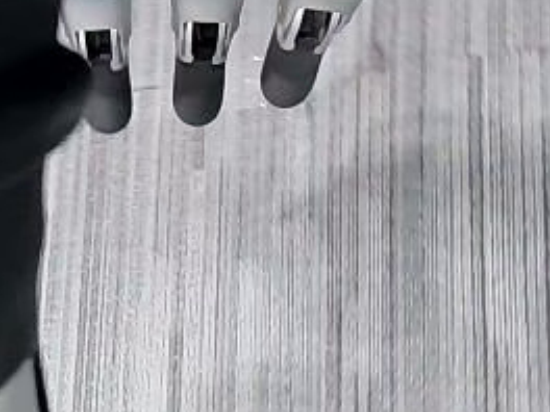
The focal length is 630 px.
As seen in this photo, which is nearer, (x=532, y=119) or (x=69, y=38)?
(x=69, y=38)

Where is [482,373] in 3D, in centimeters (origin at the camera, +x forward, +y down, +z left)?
(55.9, 13.3, -16.2)

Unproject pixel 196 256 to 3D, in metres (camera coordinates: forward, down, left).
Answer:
(0.646, 0.053, 0.081)

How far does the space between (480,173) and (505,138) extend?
3.5cm

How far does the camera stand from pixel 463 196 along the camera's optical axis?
567mm

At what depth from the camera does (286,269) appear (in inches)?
24.19

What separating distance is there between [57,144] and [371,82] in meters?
0.554

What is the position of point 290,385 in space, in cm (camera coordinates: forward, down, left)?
(60.8, 16.5, -1.1)

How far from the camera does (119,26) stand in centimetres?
14.4

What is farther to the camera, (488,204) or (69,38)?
(488,204)

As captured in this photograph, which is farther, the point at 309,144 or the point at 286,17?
the point at 309,144

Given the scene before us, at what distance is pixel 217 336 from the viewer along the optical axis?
2.083 ft

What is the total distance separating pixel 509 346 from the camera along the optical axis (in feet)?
1.814

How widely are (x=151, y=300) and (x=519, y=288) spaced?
34.2 centimetres

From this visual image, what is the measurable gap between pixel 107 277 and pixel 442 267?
0.343 m

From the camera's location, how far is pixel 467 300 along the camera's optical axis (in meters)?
0.564

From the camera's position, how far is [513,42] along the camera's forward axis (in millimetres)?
556

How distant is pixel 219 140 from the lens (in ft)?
2.111

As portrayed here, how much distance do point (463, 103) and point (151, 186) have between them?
1.037 ft

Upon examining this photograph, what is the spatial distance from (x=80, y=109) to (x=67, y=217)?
0.681m

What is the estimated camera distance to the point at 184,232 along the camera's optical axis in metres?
0.652
